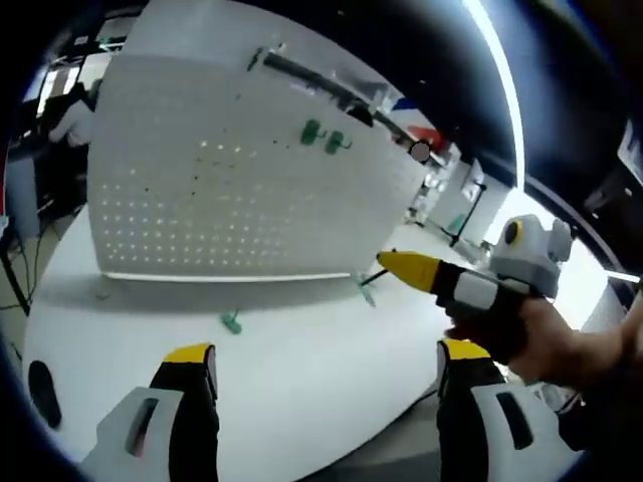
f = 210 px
The camera sees the white pegboard mounting plate near x=221, y=191 at a depth of 29.5 centimeters.
Of the two, the white table near x=300, y=383 and the spot at x=162, y=149, the one nearest the camera is the spot at x=162, y=149.
Seen from the camera, the spot at x=209, y=229 lies at a depth of 32.1 centimeters.
Of the spot at x=380, y=356 and the spot at x=461, y=170, the one sitting further away is the spot at x=461, y=170.
Of the spot at x=346, y=373 and the spot at x=331, y=73, the one nearer the lens is the spot at x=346, y=373.
The camera's distance to the spot at x=461, y=149 comes out to 416.0 centimeters.
The spot at x=162, y=149 and the spot at x=461, y=170 are 580.9 centimeters apart.
